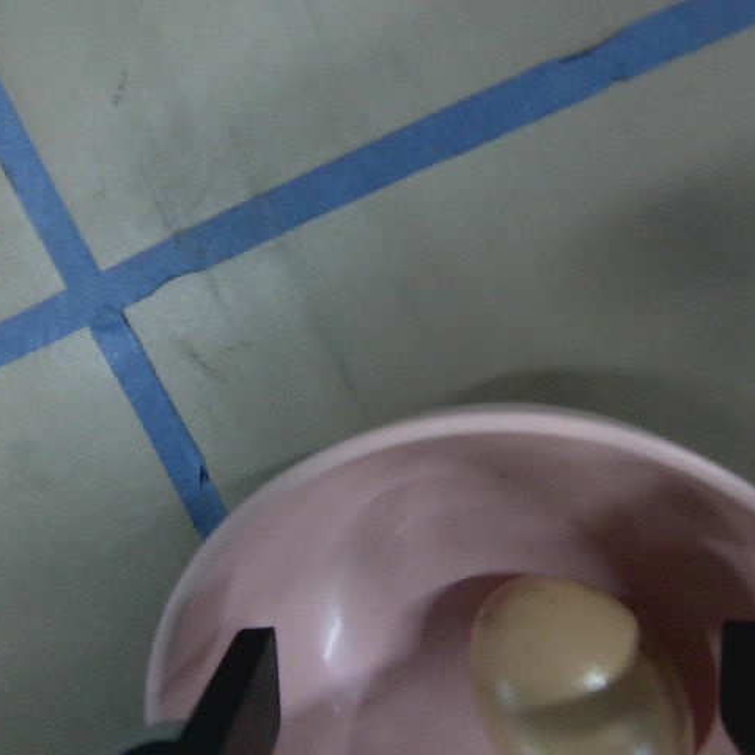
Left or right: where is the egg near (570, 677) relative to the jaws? right
